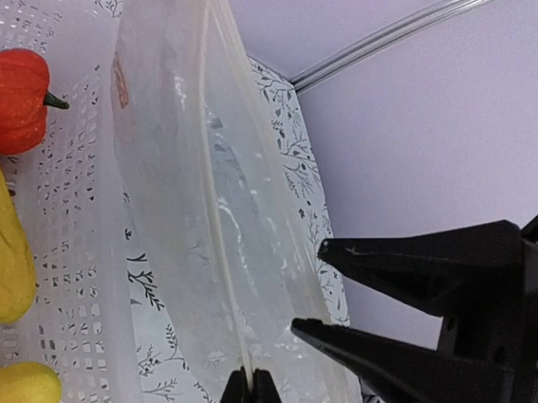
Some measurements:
### Robot self-check: advance 0.049 m in gripper direction; still short of the orange pumpkin? Yes or no?
Yes

### What's the horizontal offset of the orange pumpkin from the tool tip in this view, in m?
0.152 m left

